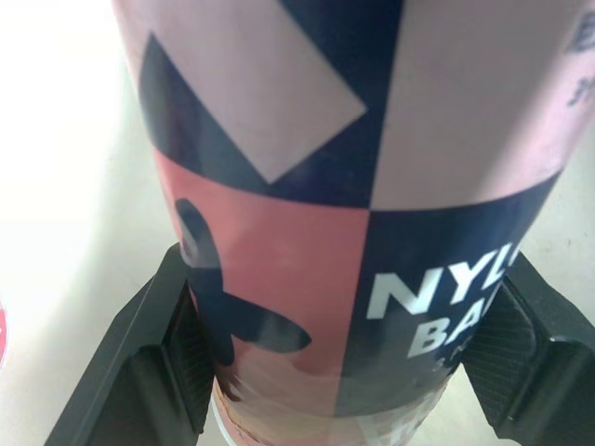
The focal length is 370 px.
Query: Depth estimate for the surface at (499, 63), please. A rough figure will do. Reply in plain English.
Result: The surface at (499, 63) sits about 4cm away.
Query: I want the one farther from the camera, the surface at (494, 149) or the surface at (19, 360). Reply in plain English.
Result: The surface at (19, 360) is the more distant one.
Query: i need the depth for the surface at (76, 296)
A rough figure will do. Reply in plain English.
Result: The camera is 15cm from the surface at (76, 296).
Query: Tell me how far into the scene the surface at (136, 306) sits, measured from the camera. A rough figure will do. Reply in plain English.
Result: It's about 6cm away.
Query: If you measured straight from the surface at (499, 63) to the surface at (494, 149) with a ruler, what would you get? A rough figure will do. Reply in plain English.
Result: About 1cm apart.
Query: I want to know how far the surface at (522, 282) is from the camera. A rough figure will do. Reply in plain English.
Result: Around 6cm.
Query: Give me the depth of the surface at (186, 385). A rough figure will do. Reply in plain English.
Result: That's 6cm.
